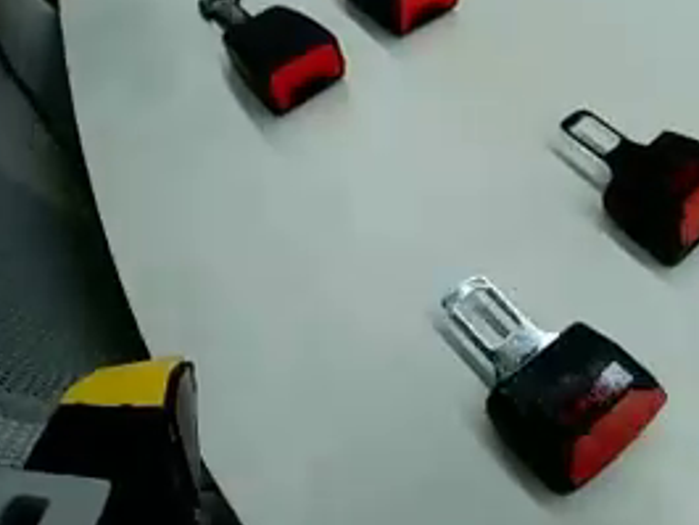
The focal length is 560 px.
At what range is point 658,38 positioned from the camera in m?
0.301

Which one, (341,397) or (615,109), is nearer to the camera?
(341,397)

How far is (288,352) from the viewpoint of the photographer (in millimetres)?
239

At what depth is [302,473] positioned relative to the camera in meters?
0.212

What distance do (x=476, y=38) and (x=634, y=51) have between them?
10.3 centimetres

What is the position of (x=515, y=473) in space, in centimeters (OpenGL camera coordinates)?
(5.7, -8.2, -19.6)

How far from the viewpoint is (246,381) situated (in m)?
0.235

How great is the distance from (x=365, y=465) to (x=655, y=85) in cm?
26.0

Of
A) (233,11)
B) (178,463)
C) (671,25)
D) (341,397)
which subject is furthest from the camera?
(233,11)

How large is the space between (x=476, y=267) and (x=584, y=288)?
0.048 meters

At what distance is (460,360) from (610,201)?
0.332 ft

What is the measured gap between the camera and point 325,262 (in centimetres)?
25.8

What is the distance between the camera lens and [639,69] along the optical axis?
0.948 feet

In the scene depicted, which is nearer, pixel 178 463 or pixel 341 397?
pixel 178 463

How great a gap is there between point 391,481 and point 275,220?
13.4cm

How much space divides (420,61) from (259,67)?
9.7 centimetres

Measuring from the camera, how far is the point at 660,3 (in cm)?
32.1

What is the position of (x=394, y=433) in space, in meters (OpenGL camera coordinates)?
(0.015, -0.067, -0.214)

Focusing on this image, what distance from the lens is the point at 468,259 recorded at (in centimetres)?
24.6

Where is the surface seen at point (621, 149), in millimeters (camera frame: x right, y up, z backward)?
(134, 54, -250)

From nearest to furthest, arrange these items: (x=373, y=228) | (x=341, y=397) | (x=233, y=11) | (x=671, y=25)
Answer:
(x=341, y=397) < (x=373, y=228) < (x=671, y=25) < (x=233, y=11)

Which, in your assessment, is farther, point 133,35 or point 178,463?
point 133,35

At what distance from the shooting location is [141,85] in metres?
0.347
